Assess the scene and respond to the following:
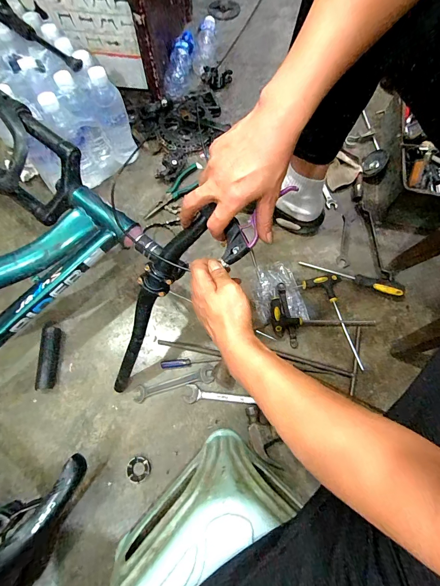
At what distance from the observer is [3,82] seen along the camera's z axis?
23.74 inches

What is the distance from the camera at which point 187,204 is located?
38.0 cm

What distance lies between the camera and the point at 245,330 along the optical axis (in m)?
0.365

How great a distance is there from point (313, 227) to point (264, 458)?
49.0 cm

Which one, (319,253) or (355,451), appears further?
(319,253)

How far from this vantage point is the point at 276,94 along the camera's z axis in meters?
0.312

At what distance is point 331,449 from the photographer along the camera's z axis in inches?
9.84

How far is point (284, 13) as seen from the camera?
1.027 m

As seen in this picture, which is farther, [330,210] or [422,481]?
[330,210]

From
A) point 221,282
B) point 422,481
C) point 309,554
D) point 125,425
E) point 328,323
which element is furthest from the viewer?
point 328,323

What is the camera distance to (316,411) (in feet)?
0.899

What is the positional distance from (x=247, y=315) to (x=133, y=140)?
622mm

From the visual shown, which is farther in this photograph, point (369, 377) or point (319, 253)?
point (319, 253)

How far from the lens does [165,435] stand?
22.75 inches

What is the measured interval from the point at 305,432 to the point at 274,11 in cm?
131.3

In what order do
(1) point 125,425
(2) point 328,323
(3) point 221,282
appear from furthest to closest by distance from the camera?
(2) point 328,323
(1) point 125,425
(3) point 221,282

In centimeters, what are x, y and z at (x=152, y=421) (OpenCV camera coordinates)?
(-12.7, 24.4, 58.4)

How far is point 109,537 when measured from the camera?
0.526m

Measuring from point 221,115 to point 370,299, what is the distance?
628 mm

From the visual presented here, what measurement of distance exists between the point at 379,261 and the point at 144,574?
688 mm

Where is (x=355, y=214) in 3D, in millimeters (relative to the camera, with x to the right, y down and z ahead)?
(326, -190, 743)

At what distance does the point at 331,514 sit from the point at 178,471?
32.7 cm

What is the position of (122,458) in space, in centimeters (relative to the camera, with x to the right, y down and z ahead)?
(-17.8, 30.0, 56.1)
